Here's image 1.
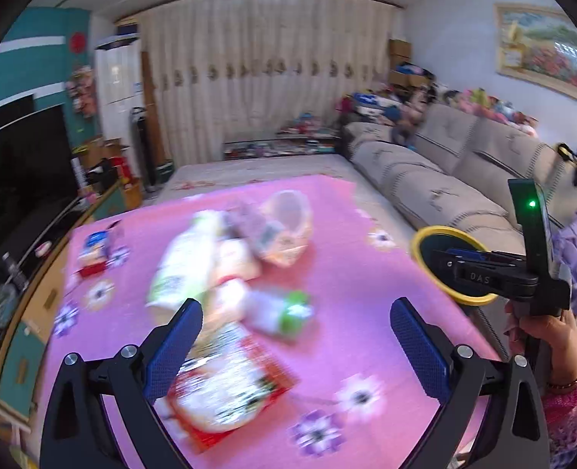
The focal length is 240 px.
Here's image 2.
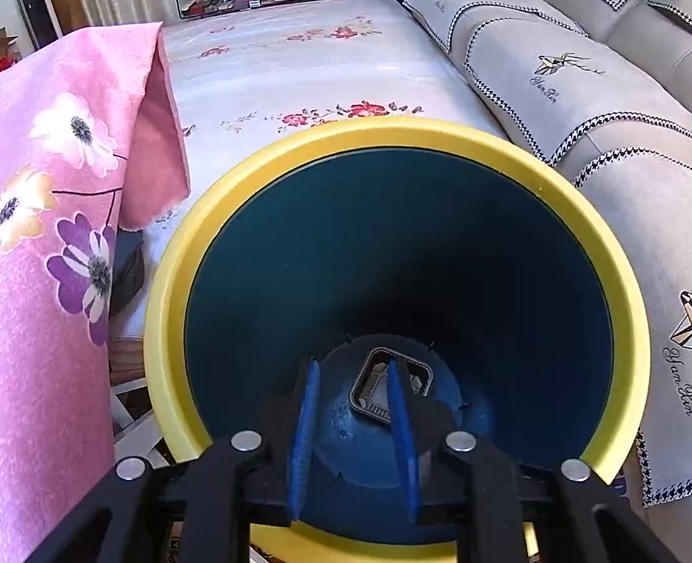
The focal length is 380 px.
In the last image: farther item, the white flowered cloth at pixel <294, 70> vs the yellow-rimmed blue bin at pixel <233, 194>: the white flowered cloth
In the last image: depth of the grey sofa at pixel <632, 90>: 637 mm
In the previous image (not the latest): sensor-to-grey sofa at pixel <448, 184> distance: 1221 mm
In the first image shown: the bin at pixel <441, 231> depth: 507 mm
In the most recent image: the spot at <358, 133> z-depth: 214 mm
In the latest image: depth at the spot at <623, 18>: 832 mm
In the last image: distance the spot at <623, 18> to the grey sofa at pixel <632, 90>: 609 mm
